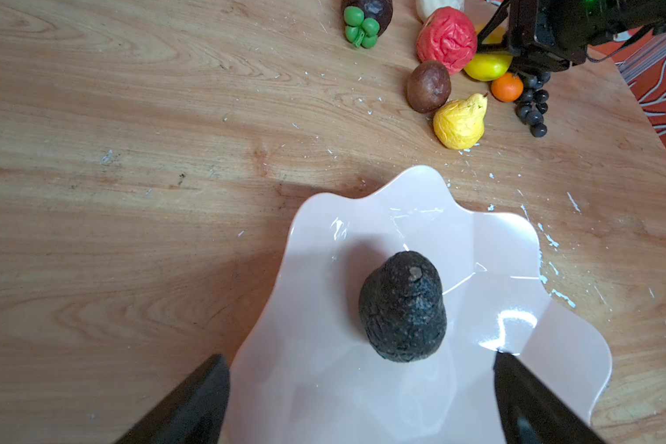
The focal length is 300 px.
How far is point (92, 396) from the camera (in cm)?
15.9
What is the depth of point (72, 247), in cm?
18.3
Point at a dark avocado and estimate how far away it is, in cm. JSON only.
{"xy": [404, 306], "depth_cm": 16.7}
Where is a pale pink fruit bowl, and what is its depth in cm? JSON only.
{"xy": [570, 357], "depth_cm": 22.1}
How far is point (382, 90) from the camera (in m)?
0.354
